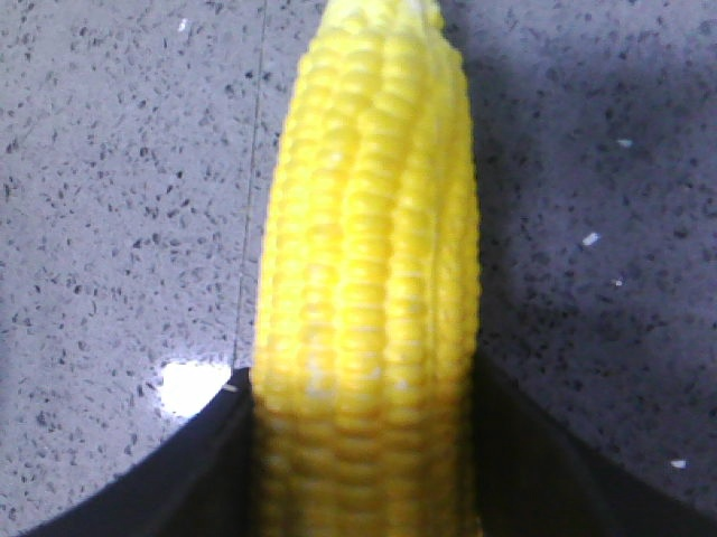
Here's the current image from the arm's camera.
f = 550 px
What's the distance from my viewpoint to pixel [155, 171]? 6.1 inches
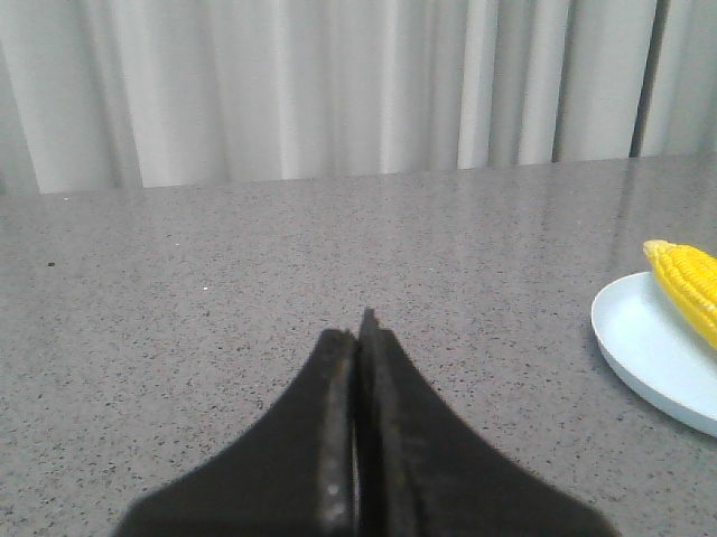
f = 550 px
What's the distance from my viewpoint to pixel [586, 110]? 29.5 inches
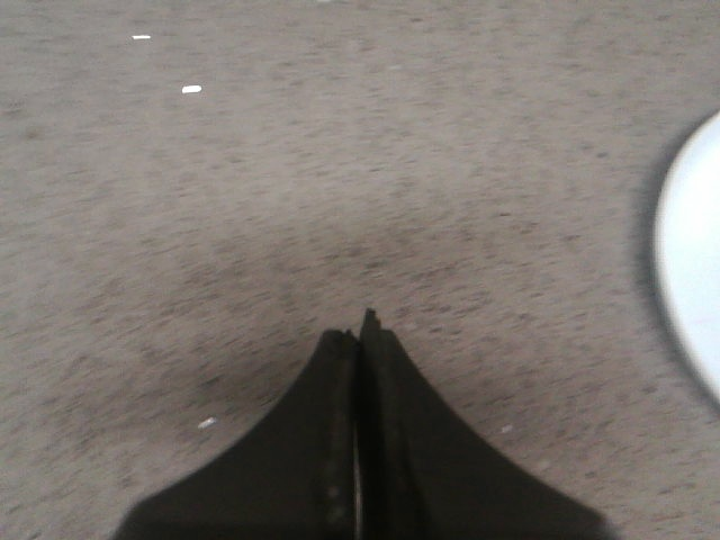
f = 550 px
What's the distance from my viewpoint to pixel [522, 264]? 9.9 inches
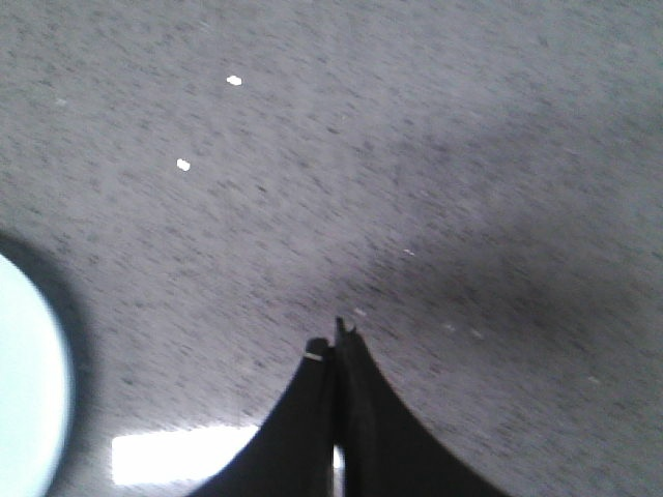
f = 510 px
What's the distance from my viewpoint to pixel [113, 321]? 10.8 inches
